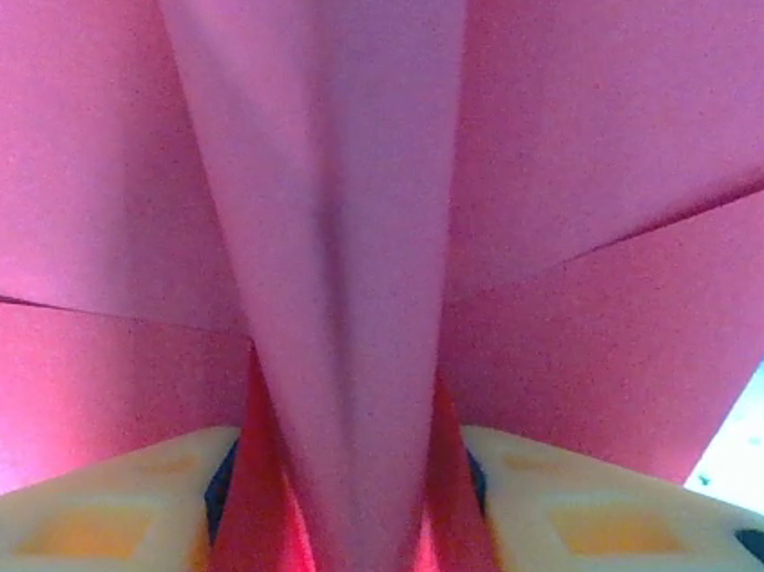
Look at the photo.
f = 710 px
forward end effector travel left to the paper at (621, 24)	0.009 metres
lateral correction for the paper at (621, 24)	right
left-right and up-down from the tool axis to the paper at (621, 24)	0.030 metres to the right and 0.055 metres up
